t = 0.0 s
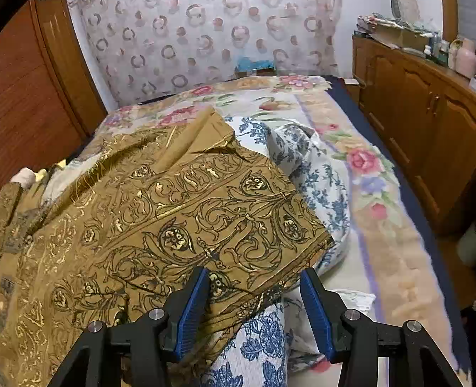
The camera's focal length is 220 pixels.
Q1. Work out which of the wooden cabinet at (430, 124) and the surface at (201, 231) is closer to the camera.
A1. the surface at (201, 231)

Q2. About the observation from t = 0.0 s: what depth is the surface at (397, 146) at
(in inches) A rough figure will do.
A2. ~44 in

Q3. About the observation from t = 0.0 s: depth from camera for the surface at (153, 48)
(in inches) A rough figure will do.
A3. ~61 in

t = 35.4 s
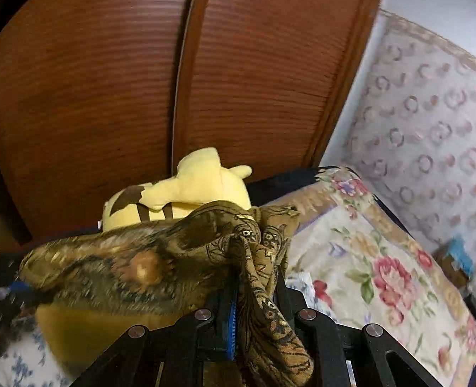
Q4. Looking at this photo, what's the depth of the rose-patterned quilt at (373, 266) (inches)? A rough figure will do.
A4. ~28 in

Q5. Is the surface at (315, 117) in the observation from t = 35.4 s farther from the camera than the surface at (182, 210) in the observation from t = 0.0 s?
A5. yes

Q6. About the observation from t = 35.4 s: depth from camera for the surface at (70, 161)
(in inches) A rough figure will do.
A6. ~20 in

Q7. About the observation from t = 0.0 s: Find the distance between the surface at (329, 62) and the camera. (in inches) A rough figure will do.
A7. ~60 in

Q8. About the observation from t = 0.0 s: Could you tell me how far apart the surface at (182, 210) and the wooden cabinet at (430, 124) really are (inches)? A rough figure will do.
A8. ~47 in

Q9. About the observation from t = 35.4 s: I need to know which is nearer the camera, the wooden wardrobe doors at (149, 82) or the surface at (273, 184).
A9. the wooden wardrobe doors at (149, 82)

